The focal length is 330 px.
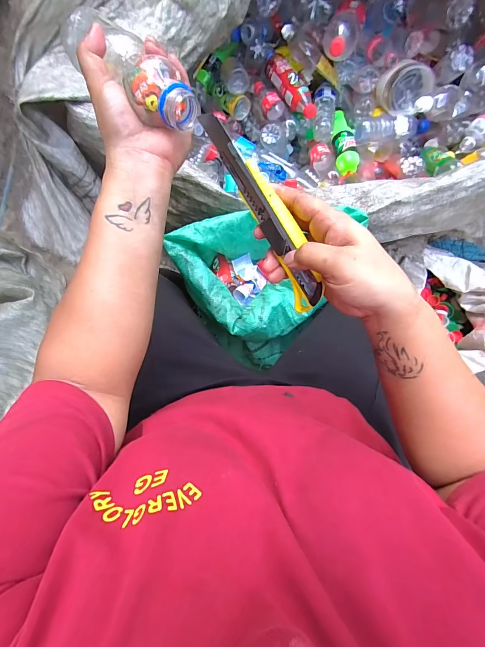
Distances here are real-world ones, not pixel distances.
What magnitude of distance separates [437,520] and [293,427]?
12.6 centimetres

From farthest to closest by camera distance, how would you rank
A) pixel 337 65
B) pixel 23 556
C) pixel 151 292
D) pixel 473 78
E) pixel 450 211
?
pixel 337 65, pixel 473 78, pixel 450 211, pixel 151 292, pixel 23 556

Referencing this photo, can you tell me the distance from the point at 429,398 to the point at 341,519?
4.76 inches

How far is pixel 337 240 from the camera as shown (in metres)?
0.240

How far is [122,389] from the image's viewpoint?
11.82 inches

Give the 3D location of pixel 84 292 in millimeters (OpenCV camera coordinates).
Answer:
(-127, -25, 268)

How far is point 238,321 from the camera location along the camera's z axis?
52.9 cm

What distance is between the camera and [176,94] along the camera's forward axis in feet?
0.810

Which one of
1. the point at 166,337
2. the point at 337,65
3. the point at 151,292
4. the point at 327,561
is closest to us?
the point at 327,561

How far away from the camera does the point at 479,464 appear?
26.2 cm

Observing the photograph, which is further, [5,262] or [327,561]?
[5,262]

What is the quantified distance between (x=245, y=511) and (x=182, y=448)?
0.216 ft

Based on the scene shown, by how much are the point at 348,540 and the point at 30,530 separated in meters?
0.175

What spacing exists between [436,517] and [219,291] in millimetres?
415

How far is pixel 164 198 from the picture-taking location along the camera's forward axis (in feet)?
0.935

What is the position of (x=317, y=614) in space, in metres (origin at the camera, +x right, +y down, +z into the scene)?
(0.036, 0.141, 0.160)

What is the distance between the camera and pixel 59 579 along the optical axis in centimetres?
14.9

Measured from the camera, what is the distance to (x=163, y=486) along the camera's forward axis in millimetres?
204

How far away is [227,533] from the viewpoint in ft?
0.633

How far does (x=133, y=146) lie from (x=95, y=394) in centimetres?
20.5

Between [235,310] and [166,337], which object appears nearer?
[166,337]

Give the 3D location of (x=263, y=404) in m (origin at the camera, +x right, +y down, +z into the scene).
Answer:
(0.022, 0.083, 0.341)
